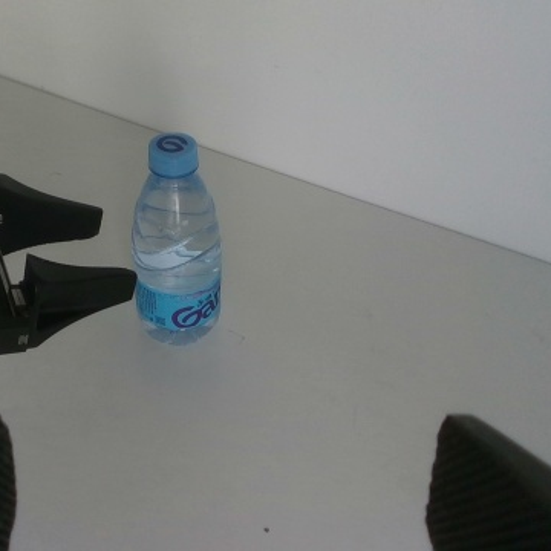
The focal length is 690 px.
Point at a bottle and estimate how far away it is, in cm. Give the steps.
Pixel: (175, 224)
Edges: (132, 238), (219, 238)
Size in pixels = 219 − 132 = 87 px
Actual size ≈ 6.1 cm
Depth = focal length × actual size / size in pixels = 690 × 6.1 / 87 = 48.4 cm
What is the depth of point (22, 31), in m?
0.76
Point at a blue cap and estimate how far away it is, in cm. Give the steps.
Pixel: (175, 161)
Edges: (149, 155), (196, 155)
Size in pixels = 196 − 149 = 47 px
Actual size ≈ 3.1 cm
Depth = focal length × actual size / size in pixels = 690 × 3.1 / 47 = 45.5 cm
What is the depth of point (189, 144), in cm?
45.8
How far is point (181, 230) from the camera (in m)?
0.47
